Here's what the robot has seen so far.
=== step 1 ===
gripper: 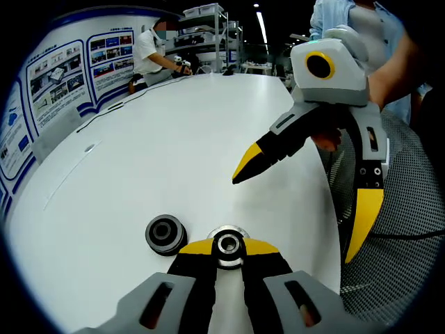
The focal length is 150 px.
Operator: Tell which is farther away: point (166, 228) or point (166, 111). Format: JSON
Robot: {"estimate": "point (166, 111)"}
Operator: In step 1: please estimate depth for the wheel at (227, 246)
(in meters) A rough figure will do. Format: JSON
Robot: {"estimate_m": 0.12}
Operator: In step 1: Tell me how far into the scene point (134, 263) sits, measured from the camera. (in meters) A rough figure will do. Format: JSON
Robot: {"estimate_m": 0.11}
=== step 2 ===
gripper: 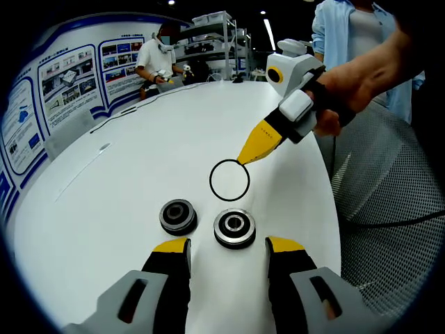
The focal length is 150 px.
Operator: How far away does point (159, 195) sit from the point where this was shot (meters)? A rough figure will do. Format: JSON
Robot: {"estimate_m": 0.20}
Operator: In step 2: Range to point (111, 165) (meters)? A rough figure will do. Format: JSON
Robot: {"estimate_m": 0.27}
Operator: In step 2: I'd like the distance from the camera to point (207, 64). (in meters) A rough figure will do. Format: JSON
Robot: {"estimate_m": 2.12}
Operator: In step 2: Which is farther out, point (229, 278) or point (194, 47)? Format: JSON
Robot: {"estimate": "point (194, 47)"}
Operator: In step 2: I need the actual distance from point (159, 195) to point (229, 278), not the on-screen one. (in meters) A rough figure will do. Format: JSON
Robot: {"estimate_m": 0.15}
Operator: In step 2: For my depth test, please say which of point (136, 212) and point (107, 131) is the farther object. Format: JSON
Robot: {"estimate": "point (107, 131)"}
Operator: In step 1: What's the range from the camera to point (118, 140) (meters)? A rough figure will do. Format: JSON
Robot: {"estimate_m": 0.31}
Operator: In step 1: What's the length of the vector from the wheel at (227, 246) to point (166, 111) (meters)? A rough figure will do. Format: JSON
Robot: {"estimate_m": 0.45}
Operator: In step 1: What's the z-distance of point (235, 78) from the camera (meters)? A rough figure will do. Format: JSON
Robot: {"estimate_m": 0.94}
